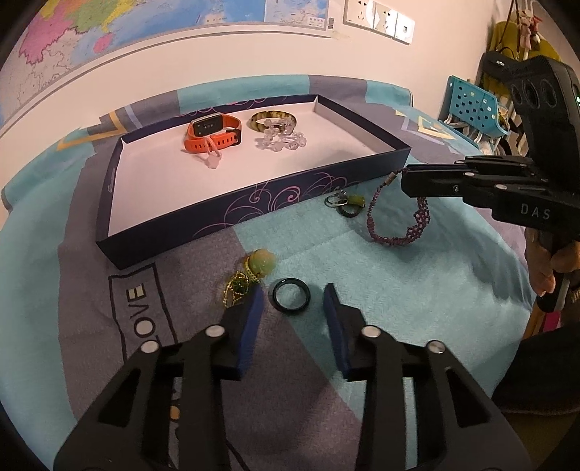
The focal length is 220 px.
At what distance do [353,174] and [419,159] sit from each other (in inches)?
5.85

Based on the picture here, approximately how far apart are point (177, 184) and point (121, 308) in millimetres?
120

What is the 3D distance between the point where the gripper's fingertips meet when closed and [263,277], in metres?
0.019

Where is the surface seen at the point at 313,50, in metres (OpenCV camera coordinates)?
(0.042, -0.369, 0.336)

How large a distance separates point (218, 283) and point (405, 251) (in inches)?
5.37

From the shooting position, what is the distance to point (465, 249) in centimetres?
16.2

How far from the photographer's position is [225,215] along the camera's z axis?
146mm

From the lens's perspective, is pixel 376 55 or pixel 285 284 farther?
pixel 376 55

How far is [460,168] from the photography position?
0.381 feet

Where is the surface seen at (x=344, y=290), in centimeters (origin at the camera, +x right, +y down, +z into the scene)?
(3.3, 3.5, 13.3)

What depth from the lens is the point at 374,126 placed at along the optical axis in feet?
0.793

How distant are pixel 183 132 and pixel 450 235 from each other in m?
0.324

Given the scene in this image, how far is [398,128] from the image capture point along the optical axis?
1.054ft

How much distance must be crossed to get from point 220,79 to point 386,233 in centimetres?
36.5

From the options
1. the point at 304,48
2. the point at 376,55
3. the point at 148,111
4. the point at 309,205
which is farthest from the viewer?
the point at 376,55

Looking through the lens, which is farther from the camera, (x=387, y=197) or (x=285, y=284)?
(x=387, y=197)

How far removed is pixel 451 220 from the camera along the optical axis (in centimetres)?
18.4

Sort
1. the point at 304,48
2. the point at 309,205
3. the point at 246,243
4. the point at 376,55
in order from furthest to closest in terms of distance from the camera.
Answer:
1. the point at 376,55
2. the point at 304,48
3. the point at 309,205
4. the point at 246,243

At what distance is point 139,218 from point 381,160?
0.222 m

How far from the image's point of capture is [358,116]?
0.257m

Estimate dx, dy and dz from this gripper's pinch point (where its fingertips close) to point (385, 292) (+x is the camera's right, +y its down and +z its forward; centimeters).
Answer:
(6.2, 0.4, 0.3)

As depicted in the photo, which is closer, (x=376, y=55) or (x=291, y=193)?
(x=291, y=193)

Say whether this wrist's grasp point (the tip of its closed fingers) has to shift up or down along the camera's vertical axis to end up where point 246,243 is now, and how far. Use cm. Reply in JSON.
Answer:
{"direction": "up", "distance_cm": 2.8}

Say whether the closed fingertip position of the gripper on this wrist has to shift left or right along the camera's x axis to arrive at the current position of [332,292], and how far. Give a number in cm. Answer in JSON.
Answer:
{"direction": "right", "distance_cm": 2.1}

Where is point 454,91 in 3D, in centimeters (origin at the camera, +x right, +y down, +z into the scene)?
(64.2, -56.5, 56.8)

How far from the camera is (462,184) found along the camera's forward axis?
4.19 inches

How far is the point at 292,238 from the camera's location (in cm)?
15.7
